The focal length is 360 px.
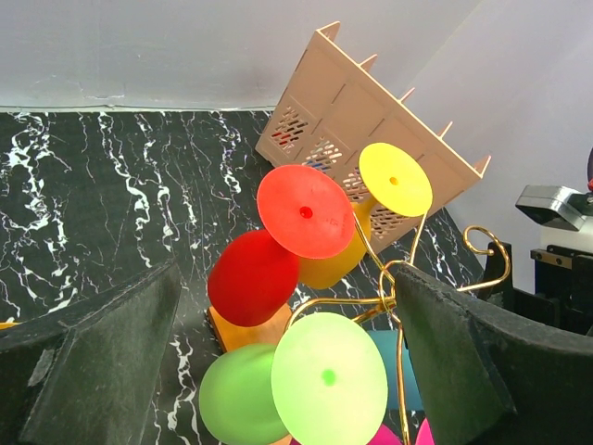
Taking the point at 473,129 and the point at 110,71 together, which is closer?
the point at 110,71

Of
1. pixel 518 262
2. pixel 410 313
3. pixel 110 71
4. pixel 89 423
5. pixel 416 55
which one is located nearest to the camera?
pixel 89 423

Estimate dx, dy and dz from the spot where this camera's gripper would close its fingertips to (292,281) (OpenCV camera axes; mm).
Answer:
(4, 31, 176)

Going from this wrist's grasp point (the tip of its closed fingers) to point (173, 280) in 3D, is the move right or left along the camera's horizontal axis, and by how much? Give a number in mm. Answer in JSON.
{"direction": "left", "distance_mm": 44}

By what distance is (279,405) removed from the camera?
185 mm

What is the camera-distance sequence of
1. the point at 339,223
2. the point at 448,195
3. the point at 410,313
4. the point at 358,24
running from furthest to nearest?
1. the point at 358,24
2. the point at 448,195
3. the point at 339,223
4. the point at 410,313

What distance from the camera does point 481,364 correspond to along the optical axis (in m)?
0.081

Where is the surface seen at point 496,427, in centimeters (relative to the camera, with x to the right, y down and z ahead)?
(4.4, 4.3, 7.6)

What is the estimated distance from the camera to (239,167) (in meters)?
0.699

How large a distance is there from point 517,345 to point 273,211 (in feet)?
0.608

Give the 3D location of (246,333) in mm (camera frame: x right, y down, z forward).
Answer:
(-63, 156, 523)

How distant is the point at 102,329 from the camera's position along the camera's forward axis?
0.291 feet

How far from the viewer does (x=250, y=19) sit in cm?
63.3

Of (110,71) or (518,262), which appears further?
(518,262)

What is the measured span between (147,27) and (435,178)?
51.0 centimetres

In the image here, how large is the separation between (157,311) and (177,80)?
2.138 ft

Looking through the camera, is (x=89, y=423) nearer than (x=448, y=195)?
Yes

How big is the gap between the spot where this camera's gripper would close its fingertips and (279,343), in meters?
0.068

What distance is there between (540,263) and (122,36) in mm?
645

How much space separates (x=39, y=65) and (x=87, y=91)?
3.10 inches

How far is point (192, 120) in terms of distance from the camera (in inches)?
27.86

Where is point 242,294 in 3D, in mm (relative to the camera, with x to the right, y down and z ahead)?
(-43, 62, 326)

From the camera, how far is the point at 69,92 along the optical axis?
60.4 centimetres

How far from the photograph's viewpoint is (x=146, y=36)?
1.915 feet

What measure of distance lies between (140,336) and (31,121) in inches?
24.30

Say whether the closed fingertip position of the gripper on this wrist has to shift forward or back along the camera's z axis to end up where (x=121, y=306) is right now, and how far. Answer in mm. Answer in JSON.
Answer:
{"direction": "back", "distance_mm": 51}

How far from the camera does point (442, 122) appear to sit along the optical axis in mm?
939
